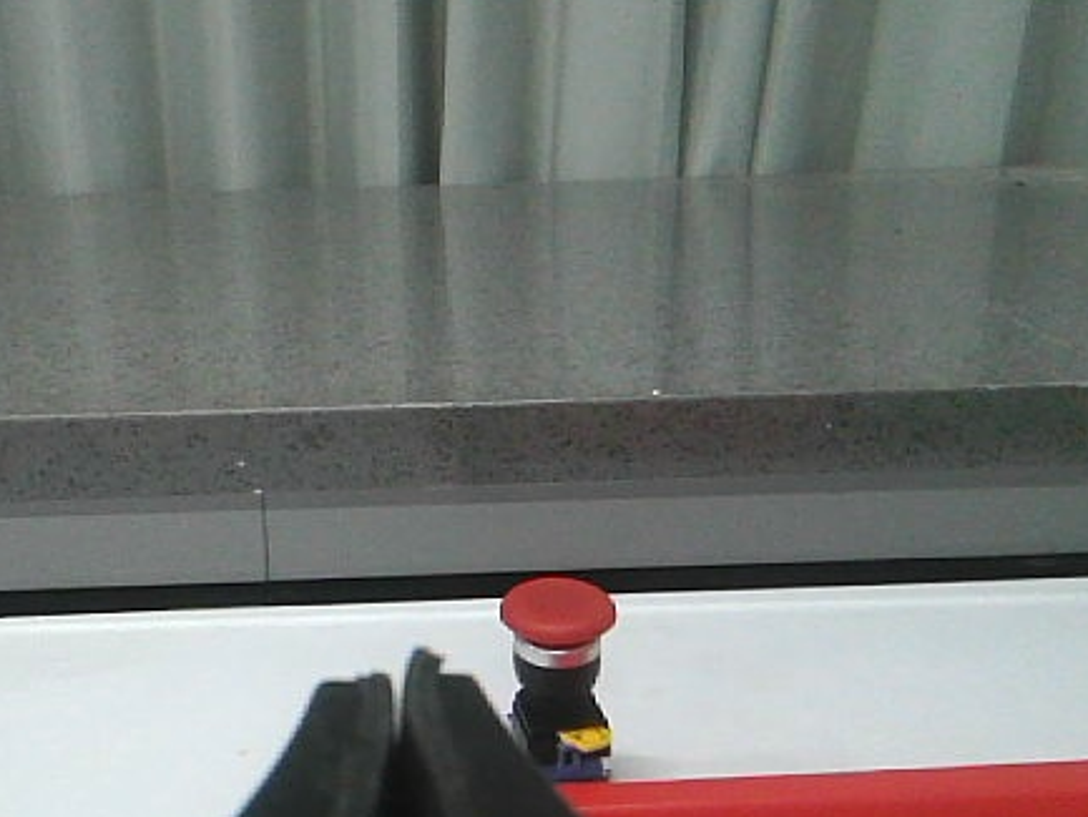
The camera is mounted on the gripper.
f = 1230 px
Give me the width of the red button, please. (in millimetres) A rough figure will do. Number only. 37
